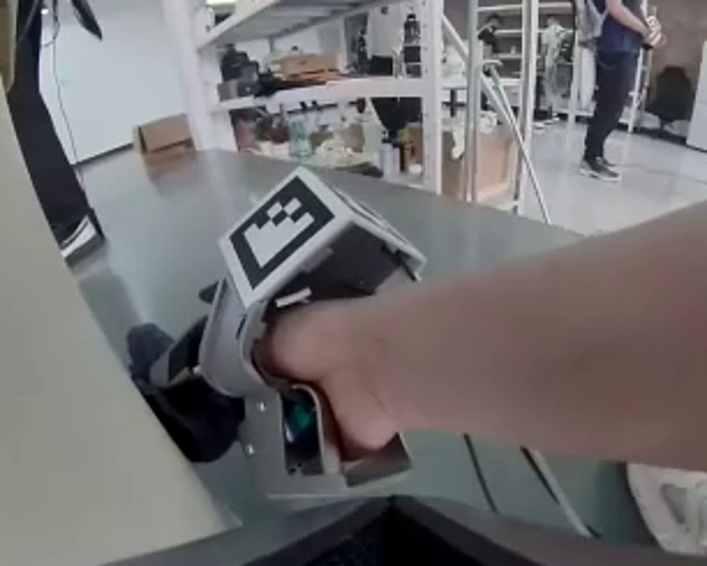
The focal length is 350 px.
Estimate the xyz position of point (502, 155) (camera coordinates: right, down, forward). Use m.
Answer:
(0.607, -0.542, 1.348)

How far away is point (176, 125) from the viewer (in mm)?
2476

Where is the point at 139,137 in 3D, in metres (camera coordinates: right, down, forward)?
(-1.626, -1.133, 2.413)

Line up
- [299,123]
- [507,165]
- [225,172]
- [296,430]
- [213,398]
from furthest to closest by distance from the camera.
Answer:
[299,123]
[225,172]
[507,165]
[213,398]
[296,430]

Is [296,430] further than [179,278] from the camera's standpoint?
No

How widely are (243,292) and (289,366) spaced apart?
0.046m

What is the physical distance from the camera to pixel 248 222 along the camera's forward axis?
0.696ft

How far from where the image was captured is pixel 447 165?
3.919 ft

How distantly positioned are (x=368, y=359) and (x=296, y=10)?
1982 millimetres

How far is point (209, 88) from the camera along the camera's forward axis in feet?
7.419

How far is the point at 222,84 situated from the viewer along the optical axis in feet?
6.952

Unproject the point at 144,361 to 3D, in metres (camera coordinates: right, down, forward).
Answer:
(-0.162, 0.057, 0.246)

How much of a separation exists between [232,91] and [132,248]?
1.517 meters

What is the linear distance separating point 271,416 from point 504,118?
134.8cm

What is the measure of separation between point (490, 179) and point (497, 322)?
1416 millimetres

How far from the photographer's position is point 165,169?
6.978 feet

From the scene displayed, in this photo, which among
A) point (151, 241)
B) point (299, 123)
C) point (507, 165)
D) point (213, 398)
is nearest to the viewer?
point (213, 398)

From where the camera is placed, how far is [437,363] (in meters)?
0.136

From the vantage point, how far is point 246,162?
1819mm

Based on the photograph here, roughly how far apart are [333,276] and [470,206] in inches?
31.04

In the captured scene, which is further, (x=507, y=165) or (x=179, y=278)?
(x=507, y=165)

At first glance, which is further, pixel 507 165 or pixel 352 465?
pixel 507 165

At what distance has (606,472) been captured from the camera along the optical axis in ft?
0.927
